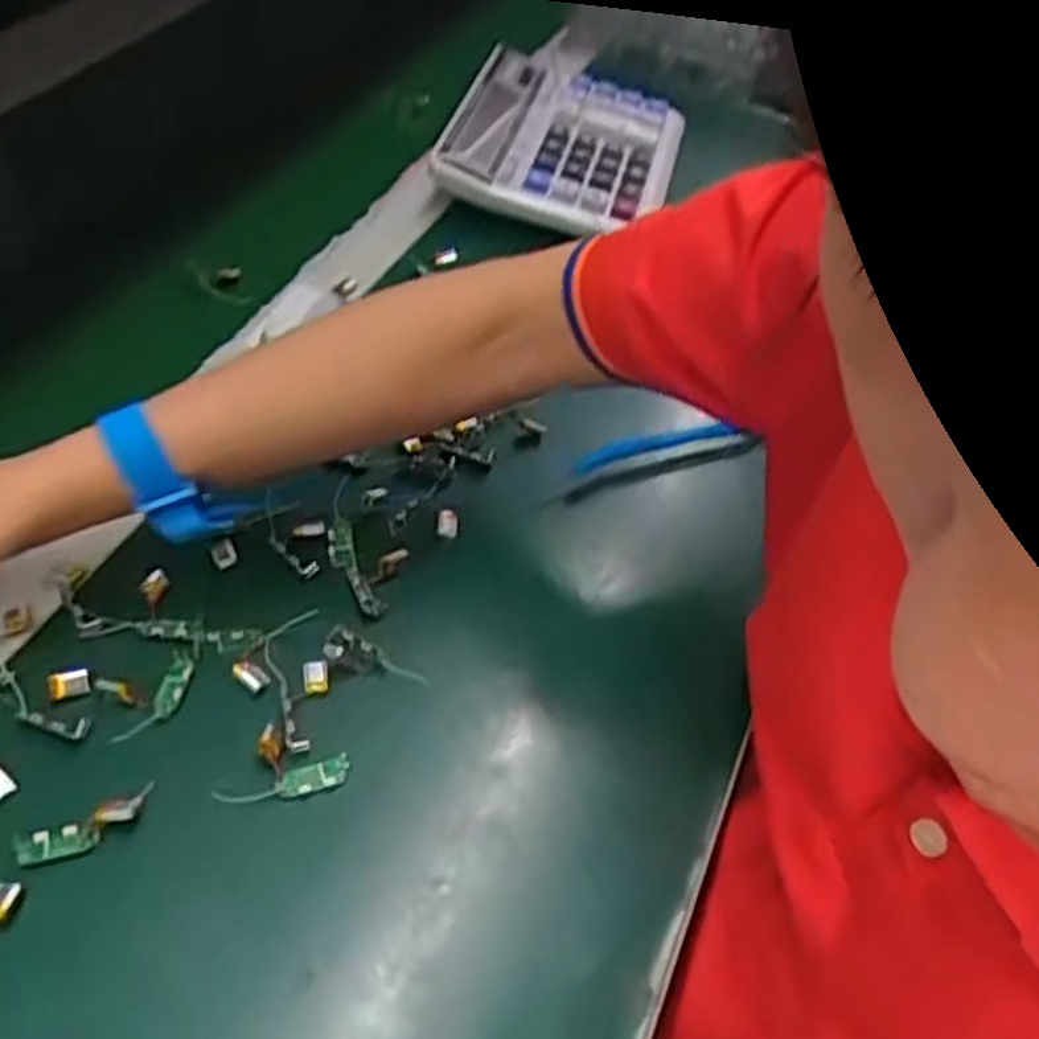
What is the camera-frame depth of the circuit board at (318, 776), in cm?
39.8
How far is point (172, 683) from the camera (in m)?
0.414
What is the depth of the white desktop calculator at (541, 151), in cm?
70.1
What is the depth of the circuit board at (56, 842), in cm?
37.3
